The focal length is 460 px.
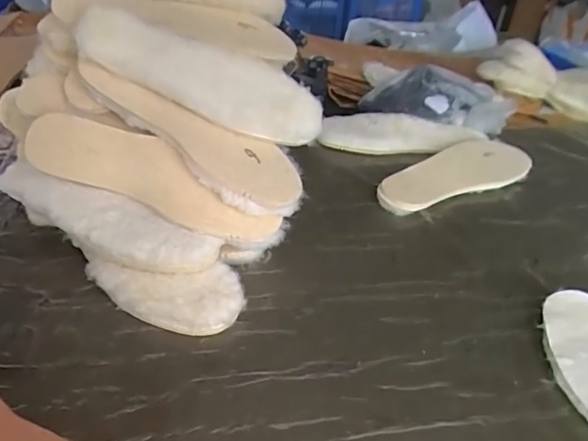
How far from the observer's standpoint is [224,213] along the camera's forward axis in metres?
0.470

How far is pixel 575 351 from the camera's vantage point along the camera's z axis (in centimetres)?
42.0

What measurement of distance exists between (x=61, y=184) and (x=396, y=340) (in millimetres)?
370

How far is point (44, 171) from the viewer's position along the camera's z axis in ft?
1.578

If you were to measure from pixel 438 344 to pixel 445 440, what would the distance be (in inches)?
3.77

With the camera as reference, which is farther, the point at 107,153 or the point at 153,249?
the point at 107,153

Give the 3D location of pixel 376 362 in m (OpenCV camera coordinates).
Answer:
(0.073, 0.127, 0.413)

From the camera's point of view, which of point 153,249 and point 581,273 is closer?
point 153,249

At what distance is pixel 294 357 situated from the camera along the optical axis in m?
0.407

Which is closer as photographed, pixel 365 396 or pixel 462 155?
pixel 365 396

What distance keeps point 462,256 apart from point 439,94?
1.202ft

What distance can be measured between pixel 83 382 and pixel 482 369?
0.339 meters

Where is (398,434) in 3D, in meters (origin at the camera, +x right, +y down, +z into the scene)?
(0.082, 0.166, 0.361)

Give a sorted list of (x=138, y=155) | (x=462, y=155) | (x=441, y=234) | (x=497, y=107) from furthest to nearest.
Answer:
(x=497, y=107) → (x=462, y=155) → (x=441, y=234) → (x=138, y=155)

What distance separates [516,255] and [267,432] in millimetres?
359

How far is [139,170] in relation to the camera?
1.586 ft

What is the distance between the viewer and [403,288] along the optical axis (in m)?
0.493

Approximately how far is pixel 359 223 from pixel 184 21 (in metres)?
0.331

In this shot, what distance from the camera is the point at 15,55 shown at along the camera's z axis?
1067 mm

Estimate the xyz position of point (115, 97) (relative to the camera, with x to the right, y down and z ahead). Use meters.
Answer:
(-0.185, -0.129, 0.483)

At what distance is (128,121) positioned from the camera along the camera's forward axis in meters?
0.500

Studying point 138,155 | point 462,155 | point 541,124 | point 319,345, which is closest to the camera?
point 319,345

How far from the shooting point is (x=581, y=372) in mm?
402
